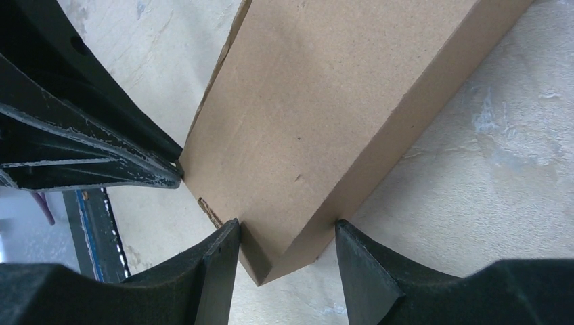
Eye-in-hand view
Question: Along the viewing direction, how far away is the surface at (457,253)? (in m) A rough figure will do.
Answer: It's roughly 0.14 m from the lens.

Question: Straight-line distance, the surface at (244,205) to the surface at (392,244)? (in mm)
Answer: About 80 mm apart.

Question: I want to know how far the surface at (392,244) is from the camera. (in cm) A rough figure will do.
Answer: Roughly 15 cm.

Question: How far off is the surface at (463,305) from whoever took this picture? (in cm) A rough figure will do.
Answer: Its depth is about 5 cm.

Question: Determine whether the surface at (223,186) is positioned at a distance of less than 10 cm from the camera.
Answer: no

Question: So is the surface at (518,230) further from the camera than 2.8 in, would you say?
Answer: yes

